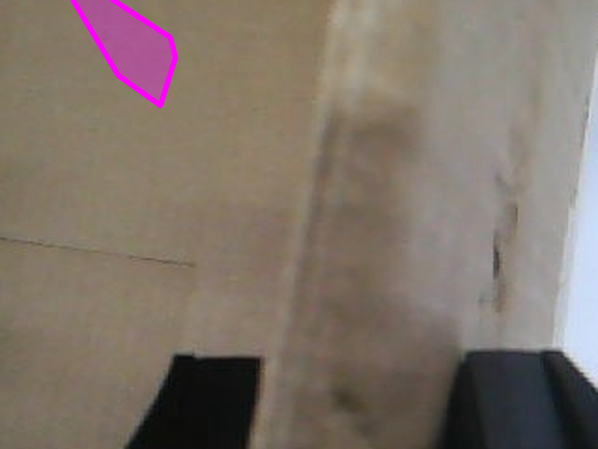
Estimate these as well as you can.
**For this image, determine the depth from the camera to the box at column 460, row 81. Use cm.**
9.2

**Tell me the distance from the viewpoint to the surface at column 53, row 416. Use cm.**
37.0

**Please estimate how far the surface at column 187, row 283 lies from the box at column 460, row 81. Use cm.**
27.4

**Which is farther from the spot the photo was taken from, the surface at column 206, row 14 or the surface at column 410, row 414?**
surface at column 206, row 14

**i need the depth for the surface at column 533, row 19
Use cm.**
12.9

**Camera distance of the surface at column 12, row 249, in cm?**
38.7

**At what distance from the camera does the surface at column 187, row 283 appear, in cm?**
35.8

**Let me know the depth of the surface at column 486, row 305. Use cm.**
12.1

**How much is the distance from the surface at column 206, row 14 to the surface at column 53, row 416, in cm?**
16.8

